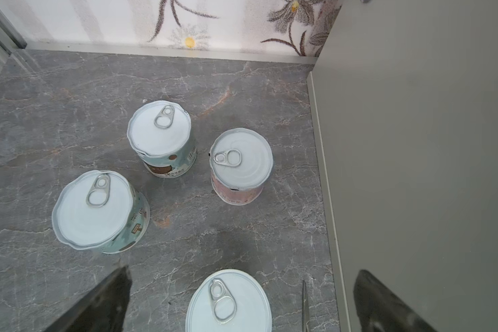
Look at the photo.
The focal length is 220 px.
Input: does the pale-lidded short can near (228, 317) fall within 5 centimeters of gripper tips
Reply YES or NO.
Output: NO.
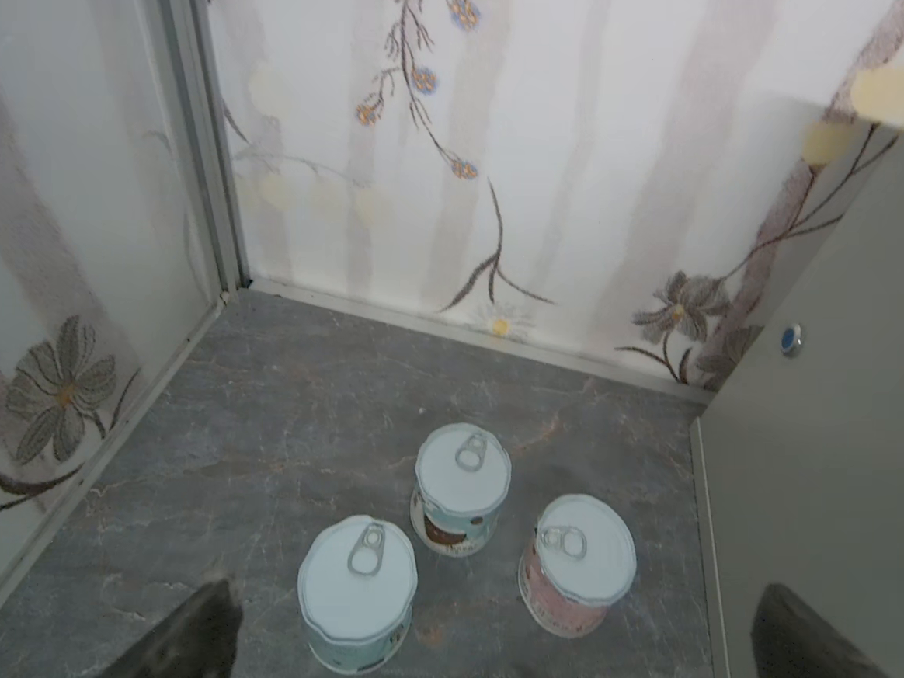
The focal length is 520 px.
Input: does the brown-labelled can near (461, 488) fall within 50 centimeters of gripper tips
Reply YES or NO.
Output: YES.
